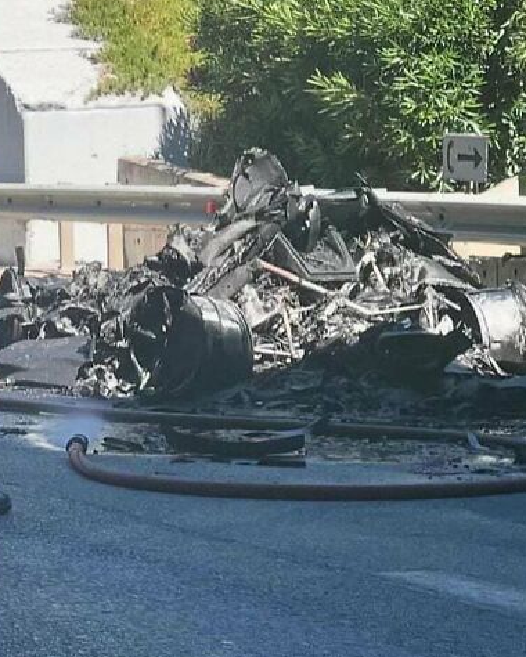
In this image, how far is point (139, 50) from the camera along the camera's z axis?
2348cm

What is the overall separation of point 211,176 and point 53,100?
268 cm

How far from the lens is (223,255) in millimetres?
12679

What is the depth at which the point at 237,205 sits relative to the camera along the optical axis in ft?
43.5

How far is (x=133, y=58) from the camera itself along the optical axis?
23.2 meters

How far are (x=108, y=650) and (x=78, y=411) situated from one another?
5168mm

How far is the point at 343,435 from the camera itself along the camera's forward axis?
10507 mm

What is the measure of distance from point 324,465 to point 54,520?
68.5 inches

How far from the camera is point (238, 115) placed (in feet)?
69.8

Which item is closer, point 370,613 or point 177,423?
point 370,613

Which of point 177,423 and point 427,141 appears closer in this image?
point 177,423

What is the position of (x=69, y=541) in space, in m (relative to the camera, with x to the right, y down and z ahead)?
(-0.68, 0.75, 7.88)

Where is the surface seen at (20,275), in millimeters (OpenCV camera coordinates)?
(-1596, -345, 14741)

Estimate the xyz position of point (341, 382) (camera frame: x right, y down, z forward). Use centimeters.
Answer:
(40, 28, 1149)

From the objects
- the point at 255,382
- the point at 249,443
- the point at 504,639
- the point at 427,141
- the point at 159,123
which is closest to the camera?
the point at 504,639

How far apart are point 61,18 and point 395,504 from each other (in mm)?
16118

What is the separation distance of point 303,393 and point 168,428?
1061 millimetres

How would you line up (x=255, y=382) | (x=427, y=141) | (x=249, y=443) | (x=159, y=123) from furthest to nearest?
(x=159, y=123), (x=427, y=141), (x=255, y=382), (x=249, y=443)

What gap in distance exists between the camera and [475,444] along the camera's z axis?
32.7 ft

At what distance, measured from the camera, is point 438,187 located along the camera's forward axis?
18.8 meters

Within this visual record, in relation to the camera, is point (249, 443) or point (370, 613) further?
point (249, 443)

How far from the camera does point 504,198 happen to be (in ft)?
49.1

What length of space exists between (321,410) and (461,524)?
3.03m
